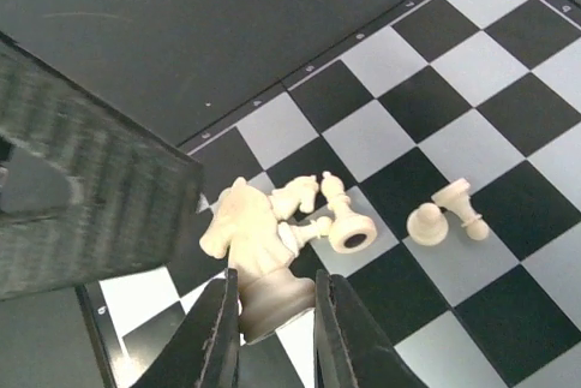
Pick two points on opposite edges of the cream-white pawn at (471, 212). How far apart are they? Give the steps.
Physical span ≈ 2.4 cm
Endpoints: (445, 186), (489, 230)
Span in the image = √((489 − 445)² + (230 − 186)²) = 62 px
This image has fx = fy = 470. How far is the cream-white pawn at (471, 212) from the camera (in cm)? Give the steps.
Depth = focal length × physical span ÷ span in the image = 470 × 2.4 ÷ 62 = 18.2 cm
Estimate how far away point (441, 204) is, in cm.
18.8
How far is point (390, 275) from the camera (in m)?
0.191
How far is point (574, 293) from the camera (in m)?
0.171
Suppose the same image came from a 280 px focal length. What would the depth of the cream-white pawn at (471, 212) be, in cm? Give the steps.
Depth = focal length × physical span ÷ span in the image = 280 × 2.4 ÷ 62 = 10.8 cm
